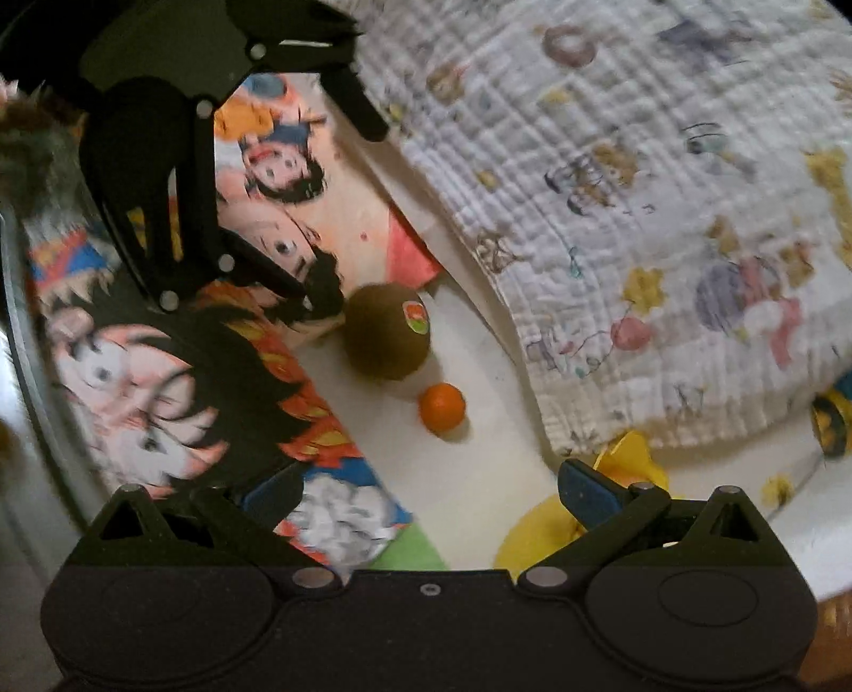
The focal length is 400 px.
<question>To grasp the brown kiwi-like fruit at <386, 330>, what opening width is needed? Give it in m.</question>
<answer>Around 0.056 m across.</answer>
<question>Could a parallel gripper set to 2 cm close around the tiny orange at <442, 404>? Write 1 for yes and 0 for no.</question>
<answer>0</answer>
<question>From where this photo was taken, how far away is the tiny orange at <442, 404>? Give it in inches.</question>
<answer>Somewhere near 10.6 in.</answer>
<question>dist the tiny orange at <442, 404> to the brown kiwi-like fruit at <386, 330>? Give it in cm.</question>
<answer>~6.6 cm</answer>
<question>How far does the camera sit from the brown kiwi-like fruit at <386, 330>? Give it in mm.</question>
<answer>Roughly 241 mm.</answer>
